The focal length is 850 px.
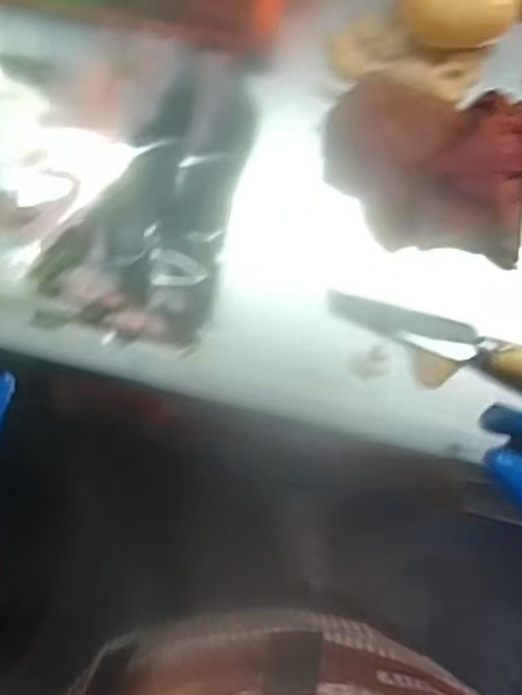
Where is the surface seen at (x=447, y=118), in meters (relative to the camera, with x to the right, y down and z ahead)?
(0.139, -0.173, 0.623)

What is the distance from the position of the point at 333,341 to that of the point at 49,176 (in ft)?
0.79

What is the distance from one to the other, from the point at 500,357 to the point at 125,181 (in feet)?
0.98

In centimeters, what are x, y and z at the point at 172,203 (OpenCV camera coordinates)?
(-6.5, -10.7, 61.1)

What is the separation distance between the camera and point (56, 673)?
3.732ft

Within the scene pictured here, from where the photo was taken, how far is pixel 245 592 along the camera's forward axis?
1160mm

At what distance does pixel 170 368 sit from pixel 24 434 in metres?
0.63

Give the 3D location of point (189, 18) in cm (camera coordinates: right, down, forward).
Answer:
(-5.4, -24.7, 61.2)

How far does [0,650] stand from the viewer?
1.12 metres

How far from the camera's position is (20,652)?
1130 millimetres

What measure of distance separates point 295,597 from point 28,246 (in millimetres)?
713

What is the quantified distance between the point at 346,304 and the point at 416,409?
90 millimetres

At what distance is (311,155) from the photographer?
64.7 cm

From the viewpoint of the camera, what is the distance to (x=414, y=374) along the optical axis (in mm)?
610

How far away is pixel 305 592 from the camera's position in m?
1.15

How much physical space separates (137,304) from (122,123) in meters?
0.14

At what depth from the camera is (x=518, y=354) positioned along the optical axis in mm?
601

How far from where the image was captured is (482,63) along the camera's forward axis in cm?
65.3
